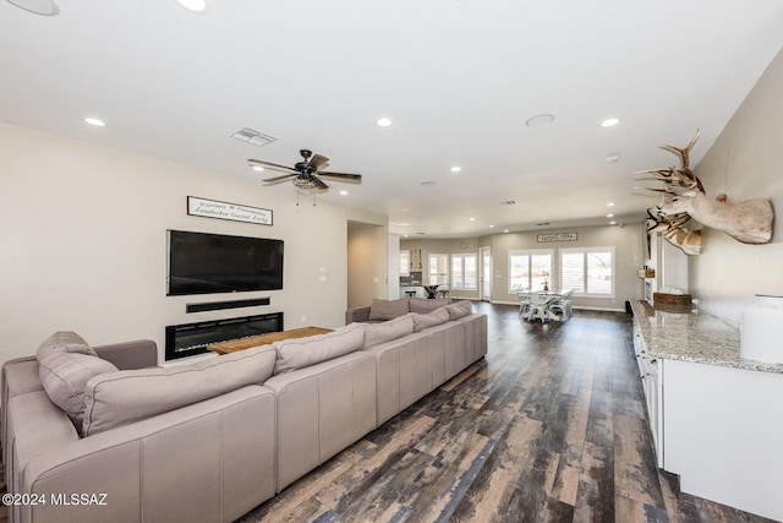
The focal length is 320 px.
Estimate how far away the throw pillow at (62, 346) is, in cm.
197.2
